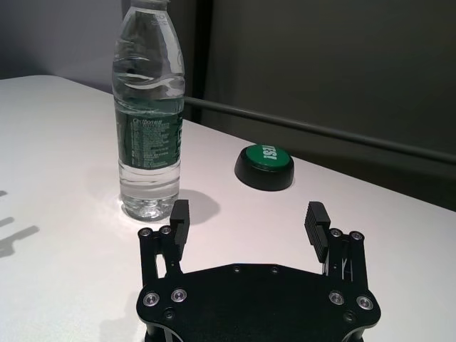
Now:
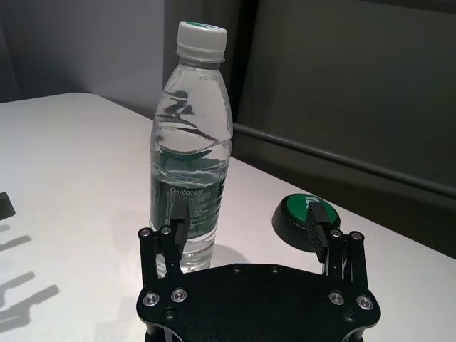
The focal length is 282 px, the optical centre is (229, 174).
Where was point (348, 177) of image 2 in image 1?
[311, 145]
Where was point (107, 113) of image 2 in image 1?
[72, 92]
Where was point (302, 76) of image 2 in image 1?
[261, 51]
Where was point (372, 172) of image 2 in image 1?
[330, 135]
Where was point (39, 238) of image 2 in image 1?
[14, 192]
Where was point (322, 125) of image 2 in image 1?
[283, 97]
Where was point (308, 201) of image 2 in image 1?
[265, 148]
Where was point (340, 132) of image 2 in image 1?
[300, 103]
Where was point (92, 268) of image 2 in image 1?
[68, 212]
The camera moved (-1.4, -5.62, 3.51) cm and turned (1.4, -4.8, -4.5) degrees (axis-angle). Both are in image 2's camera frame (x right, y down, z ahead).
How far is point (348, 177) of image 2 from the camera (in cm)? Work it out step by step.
Same point in image 1: (311, 145)
Lens distortion: small
With the camera's turn undone = (311, 145) rotated by (-1.4, 4.8, 4.5) degrees = (339, 159)
Disparity in y = 159 - 177 = -18 px
Pixels from centre = 159 - 174 = -15 px
Depth = (focal length * move down - pixels from centre * move ahead) / disparity = (282 * (-5.62) - (-15) * 3.51) / (-18) = (-1584.84 - (-52.65)) / (-18) = -1532.19 / (-18) = 85.1 cm
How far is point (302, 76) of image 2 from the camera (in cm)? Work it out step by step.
Same point in image 1: (261, 51)
Lens distortion: small
With the camera's turn undone = (261, 51) rotated by (-1.4, 4.8, 4.5) degrees = (294, 61)
Disparity in y = 61 - 76 = -15 px
Pixels from centre = 61 - 174 = -113 px
Depth = (focal length * move down - pixels from centre * move ahead) / disparity = (282 * (-5.62) - (-113) * 3.51) / (-15) = (-1584.84 - (-396.63)) / (-15) = -1188.21 / (-15) = 79.2 cm
